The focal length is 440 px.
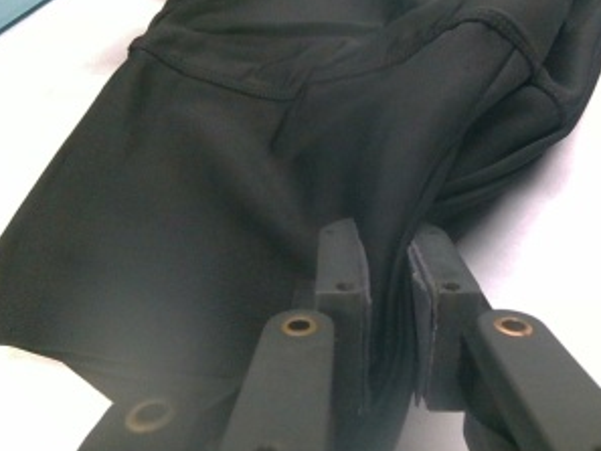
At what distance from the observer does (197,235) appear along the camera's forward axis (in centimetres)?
15.3

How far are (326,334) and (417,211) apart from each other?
45 mm

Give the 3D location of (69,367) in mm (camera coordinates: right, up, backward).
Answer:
(-73, -45, -146)

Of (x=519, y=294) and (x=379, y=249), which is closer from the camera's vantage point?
(x=379, y=249)

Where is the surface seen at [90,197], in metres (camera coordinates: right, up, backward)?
(-0.082, 0.011, -0.181)

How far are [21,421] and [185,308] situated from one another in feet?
0.216

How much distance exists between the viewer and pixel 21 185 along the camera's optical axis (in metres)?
0.214

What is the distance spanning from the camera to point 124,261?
0.159 m

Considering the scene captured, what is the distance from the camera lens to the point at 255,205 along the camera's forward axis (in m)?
0.146

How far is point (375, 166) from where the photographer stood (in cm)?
11.7

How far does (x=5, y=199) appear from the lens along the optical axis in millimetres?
211

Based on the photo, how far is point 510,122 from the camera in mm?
115

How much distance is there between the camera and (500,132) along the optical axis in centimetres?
11.5

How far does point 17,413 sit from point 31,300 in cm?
3.8

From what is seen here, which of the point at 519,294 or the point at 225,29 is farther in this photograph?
the point at 225,29

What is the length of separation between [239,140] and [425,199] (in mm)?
89

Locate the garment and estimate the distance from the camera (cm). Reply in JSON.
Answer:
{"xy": [296, 160], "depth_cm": 15.3}
